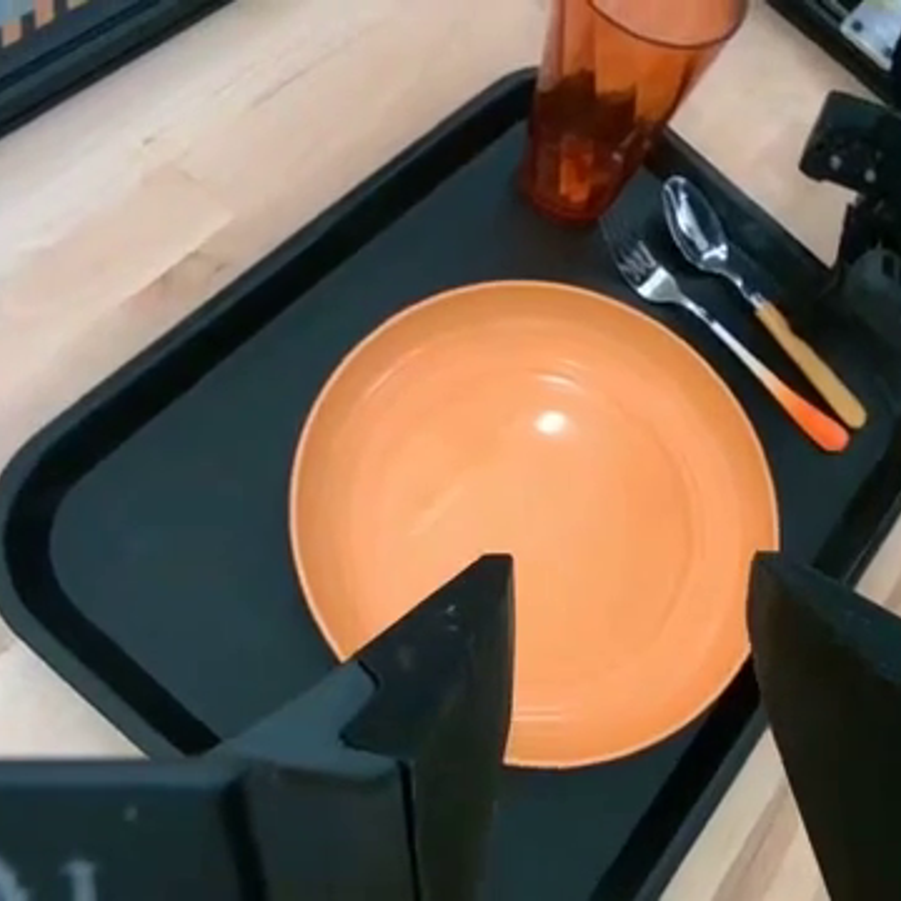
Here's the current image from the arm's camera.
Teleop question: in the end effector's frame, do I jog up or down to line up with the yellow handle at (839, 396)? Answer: down
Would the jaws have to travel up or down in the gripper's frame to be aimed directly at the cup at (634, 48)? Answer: up
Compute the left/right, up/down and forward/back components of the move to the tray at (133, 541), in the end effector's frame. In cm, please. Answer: left 21.4, down 11.1, forward 24.6
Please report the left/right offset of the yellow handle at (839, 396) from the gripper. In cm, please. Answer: right 15.8
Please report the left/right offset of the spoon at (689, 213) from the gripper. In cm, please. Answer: right 6.7
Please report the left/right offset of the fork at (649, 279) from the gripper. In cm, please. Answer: right 4.0
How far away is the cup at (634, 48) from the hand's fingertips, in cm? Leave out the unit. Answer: 33.0
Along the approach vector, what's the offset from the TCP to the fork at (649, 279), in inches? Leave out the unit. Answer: 16.1
